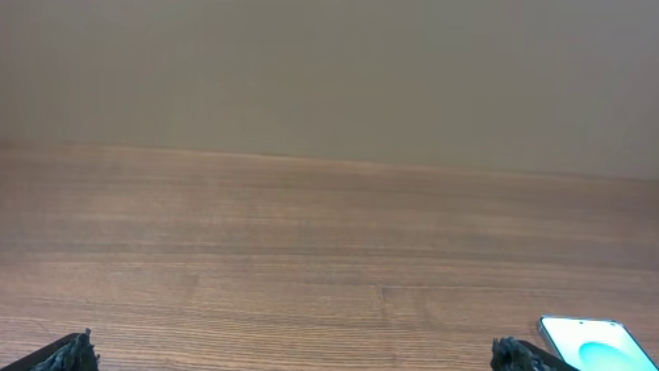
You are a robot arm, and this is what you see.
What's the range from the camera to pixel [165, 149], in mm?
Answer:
615
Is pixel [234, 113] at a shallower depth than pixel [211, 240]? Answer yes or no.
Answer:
No.
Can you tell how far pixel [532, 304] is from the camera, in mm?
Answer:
388
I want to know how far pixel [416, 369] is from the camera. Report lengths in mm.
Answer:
308
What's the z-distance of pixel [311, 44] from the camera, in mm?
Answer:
563
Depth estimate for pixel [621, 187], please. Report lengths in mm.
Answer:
645
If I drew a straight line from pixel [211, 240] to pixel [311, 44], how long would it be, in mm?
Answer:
292
